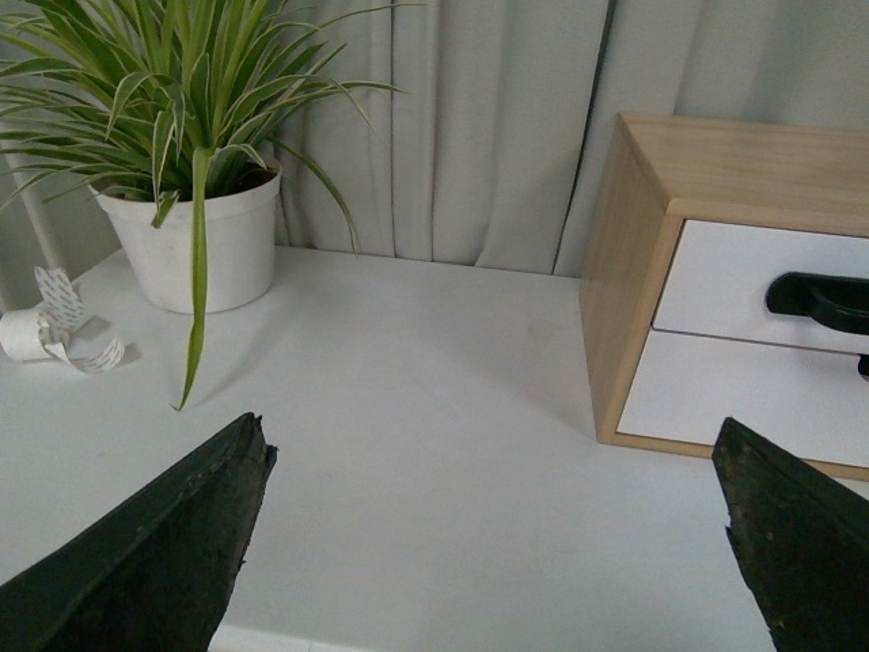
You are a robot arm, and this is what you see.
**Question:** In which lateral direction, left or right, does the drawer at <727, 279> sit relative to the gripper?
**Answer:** right

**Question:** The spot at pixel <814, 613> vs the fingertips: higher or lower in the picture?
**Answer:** lower

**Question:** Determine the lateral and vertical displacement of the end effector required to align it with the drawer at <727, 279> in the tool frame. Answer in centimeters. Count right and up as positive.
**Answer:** 18.0, -7.4

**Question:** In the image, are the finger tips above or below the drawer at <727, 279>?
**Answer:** below

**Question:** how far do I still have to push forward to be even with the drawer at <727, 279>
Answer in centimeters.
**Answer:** 24.0

